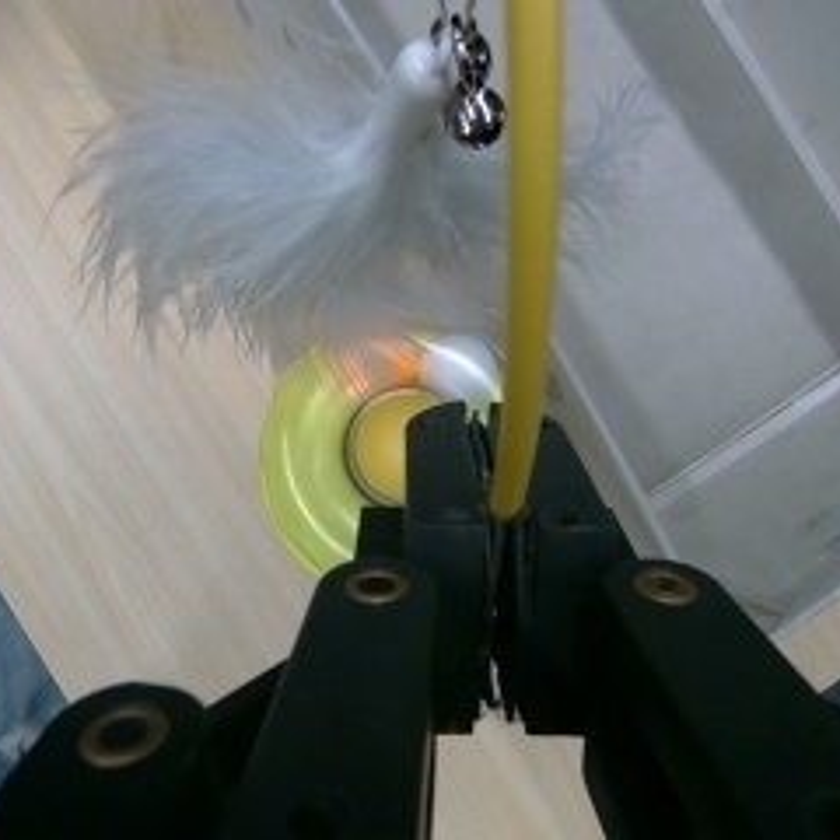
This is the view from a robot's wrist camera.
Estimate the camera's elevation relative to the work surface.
about 453 mm
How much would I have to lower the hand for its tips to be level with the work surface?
about 342 mm
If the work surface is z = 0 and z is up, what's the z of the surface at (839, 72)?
about 54 mm
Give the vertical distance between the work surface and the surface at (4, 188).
about 0 mm
